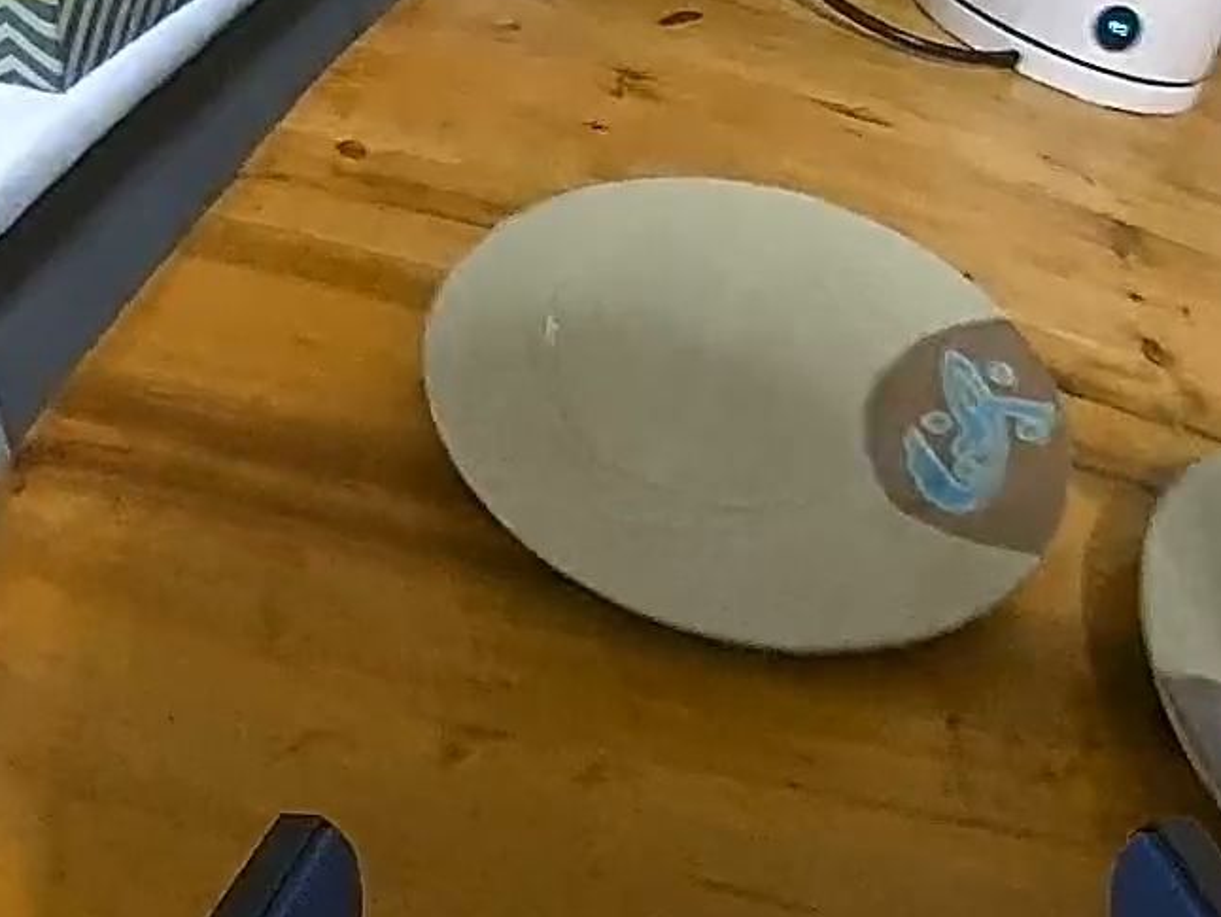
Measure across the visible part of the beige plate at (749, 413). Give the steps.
True span ≈ 14.8 cm
Opposite edges: (441, 292), (1050, 536)
Apparent span = √((1050 - 441)² + (536 - 292)²) = 656 px
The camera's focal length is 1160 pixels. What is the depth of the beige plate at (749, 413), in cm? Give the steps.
Distance from the camera = focal length × true span / apparent span = 1160 × 14.8 / 656 = 26.2 cm
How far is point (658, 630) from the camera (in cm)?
23.5
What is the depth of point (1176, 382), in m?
0.333
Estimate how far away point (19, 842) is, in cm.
17.4
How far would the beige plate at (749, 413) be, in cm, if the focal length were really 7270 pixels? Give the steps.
Distance from the camera = focal length × true span / apparent span = 7270 × 14.8 / 656 = 164.0 cm
